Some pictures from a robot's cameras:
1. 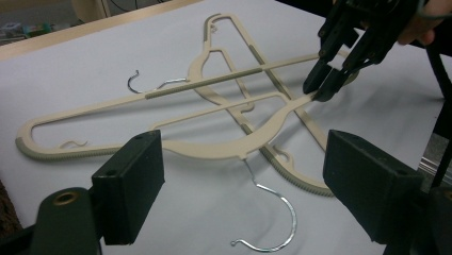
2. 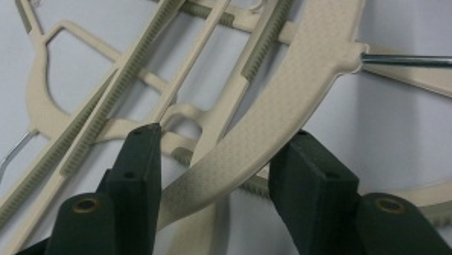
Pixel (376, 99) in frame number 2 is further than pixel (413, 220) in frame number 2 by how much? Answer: 68 millimeters
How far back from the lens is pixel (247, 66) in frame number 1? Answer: 358 millimeters
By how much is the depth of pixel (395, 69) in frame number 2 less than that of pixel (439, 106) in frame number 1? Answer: 185 millimeters
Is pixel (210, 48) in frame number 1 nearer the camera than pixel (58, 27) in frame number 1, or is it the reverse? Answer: pixel (210, 48) in frame number 1
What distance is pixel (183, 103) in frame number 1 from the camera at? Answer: 290 millimeters
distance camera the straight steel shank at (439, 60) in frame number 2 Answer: 130 millimeters
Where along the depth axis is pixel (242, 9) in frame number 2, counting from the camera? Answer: 184 millimeters
